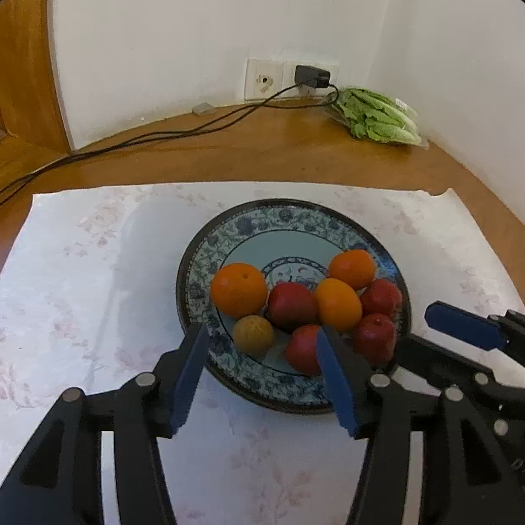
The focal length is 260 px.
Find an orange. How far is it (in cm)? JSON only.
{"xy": [239, 287], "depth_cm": 15.5}
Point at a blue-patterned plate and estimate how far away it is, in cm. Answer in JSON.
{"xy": [288, 239], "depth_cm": 22.2}
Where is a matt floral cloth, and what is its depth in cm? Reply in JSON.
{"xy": [82, 308], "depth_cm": 16.3}
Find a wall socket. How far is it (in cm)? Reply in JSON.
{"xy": [265, 77], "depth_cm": 42.3}
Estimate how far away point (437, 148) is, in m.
0.505
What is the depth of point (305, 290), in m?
0.163
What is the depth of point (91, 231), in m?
0.209
